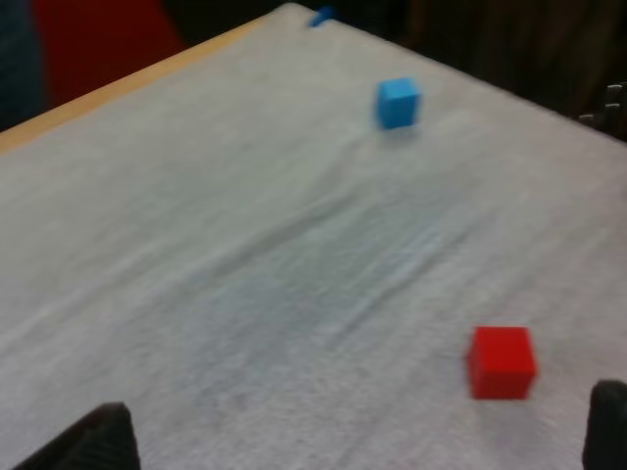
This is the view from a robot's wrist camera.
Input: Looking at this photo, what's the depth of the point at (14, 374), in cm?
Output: 42.0 centimetres
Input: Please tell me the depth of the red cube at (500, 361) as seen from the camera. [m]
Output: 0.410 metres
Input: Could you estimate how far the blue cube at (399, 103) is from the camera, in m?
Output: 0.648 metres
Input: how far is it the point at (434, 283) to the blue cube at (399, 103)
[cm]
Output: 23.0 centimetres
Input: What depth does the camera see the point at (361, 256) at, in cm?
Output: 52.4 centimetres
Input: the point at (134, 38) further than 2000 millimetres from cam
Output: no
